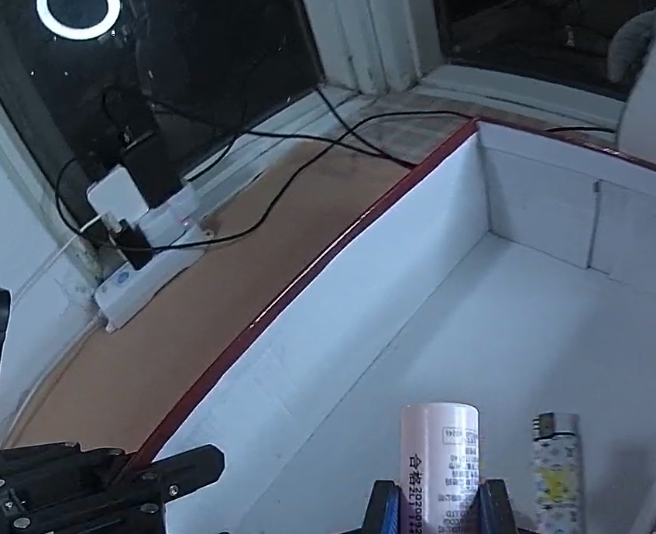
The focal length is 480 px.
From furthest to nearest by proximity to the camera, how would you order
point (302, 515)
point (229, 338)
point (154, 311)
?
point (154, 311) → point (229, 338) → point (302, 515)

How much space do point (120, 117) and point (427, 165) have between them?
30.2 cm

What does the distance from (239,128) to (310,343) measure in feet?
1.32

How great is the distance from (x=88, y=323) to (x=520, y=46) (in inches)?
22.05

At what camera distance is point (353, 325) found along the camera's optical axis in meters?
0.28

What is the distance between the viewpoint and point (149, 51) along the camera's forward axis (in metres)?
0.46

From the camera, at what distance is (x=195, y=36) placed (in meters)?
0.49

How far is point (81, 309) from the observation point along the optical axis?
1.451 feet

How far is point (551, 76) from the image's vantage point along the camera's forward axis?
0.48m

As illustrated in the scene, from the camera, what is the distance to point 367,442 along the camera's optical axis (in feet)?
0.86

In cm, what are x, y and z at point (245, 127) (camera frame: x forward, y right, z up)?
(57.6, -10.8, 17.5)

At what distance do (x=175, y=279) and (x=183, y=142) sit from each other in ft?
0.60

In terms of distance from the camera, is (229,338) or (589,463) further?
(229,338)

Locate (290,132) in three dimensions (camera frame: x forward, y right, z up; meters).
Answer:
(0.577, -0.051, 0.166)

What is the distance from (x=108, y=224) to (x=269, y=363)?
277mm

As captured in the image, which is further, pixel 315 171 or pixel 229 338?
pixel 315 171

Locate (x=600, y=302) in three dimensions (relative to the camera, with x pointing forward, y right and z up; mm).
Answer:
(280, 179, -18)

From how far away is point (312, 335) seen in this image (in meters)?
0.25

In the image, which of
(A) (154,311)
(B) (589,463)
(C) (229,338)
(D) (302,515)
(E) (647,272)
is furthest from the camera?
(A) (154,311)

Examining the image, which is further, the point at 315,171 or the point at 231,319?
the point at 315,171

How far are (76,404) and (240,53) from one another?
0.42m

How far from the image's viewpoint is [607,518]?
185 mm

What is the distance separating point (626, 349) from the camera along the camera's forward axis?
25.0cm
